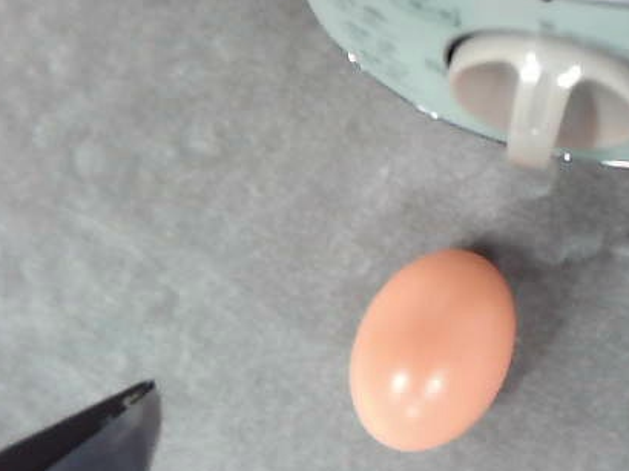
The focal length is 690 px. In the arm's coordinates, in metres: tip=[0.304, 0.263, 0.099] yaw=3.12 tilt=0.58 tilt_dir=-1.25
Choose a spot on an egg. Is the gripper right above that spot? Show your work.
Egg: at (433, 352)
Going straight down, the gripper lands at: (450, 398)
Offset right in the picture ≈ -0.004 m
Offset up in the picture ≈ 0.012 m
Picture right, in the arm's axes = (cos(yaw), sin(yaw)) = (cos(3.12), sin(3.12)) = (-1.000, 0.022)
Picture up, in the arm's axes = (-sin(yaw), cos(yaw)) = (-0.022, -1.000)
Move = offset right * picture right + offset up * picture up = -0.004 * (-1.000, 0.022) + 0.012 * (-0.022, -1.000) = (0.004, -0.012) m
Goal = tip + move = (0.304, 0.263) + (0.004, -0.012) = (0.308, 0.251) m
Length of the move = sqrt(0.004^2 + (-0.012)^2) = 0.013 m
Lined up (within 0.02 m)? 0.013 < 0.02, so yes
